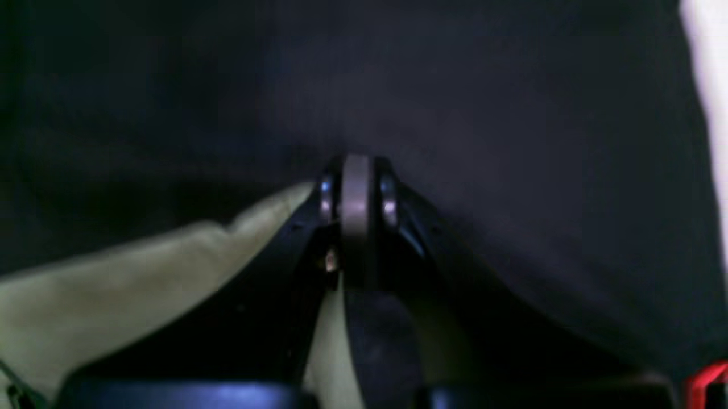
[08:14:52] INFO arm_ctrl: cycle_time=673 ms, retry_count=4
> Tell me by how much pixel (711, 383) is farther from the camera than pixel (283, 275). Use m.
Approximately 0.102 meters
> Please tell me the depth of the spot near (114, 295) as seen from the camera. Use m.
Approximately 0.143 meters
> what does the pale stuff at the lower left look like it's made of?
some kind of fabric
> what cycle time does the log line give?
the log gives a cycle time of 673 ms.
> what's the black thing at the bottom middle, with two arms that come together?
the robot's gripper
> Are the camera and pixel (509, 204) more than 0.3 meters apart?
No
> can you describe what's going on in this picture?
a black gripper reaches up from the bottom of the frame, with its tips close together near a pale, greyish beige piece of material. most of the background is very dark, with a whitish strip along the right edge and something bright red in the bottom right corner. the picture is dim and fairly blurry.
> Guess how far pixel (29, 88) is from the lens. Use m.
Approximately 0.140 meters
